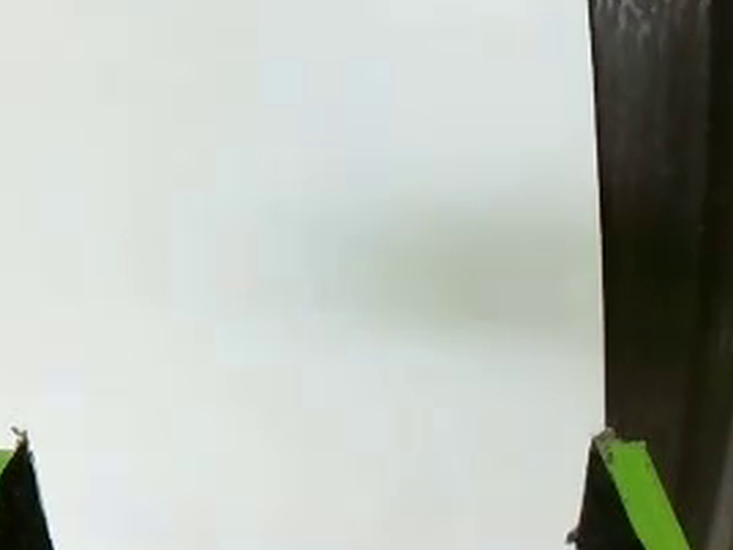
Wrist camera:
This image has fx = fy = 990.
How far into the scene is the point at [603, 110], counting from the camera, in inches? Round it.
7 in
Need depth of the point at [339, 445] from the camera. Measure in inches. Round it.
9 in
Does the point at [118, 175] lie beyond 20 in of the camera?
no
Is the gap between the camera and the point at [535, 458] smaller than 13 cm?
no
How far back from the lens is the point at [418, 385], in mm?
218 mm
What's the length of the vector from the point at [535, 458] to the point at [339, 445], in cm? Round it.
5 cm
